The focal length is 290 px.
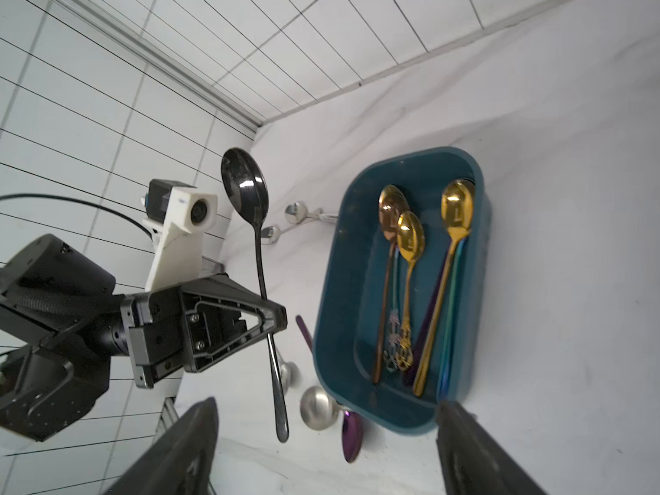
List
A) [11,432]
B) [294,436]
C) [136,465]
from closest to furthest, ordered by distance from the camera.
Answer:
[136,465]
[11,432]
[294,436]

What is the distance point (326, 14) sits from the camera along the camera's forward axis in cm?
42.9

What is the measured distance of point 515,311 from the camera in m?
0.259

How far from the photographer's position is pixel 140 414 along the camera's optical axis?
27.92 inches

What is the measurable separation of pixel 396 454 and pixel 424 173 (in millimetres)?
279

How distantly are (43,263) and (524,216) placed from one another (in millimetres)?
397

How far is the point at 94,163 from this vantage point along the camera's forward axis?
60.8 cm

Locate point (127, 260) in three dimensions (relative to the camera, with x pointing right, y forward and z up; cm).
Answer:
(-46.8, 66.2, -2.9)

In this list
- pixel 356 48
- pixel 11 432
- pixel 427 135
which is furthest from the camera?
pixel 356 48

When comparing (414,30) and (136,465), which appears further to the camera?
(414,30)

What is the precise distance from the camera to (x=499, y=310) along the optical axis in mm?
269

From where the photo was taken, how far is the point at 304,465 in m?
0.381

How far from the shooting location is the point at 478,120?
1.094 feet

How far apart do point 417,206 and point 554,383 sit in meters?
0.203

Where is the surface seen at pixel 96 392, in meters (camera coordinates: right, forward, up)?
(-0.199, 0.242, -0.116)

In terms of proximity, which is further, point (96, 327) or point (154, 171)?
point (154, 171)

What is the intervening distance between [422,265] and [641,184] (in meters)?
0.181

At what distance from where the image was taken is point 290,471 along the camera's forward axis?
0.394m

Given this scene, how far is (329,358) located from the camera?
33.2 cm

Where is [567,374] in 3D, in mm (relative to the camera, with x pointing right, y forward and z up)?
(182, 225, -91)

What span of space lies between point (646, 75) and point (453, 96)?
16.8 centimetres

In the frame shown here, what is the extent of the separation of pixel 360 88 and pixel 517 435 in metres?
0.494

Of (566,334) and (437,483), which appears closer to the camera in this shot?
(566,334)
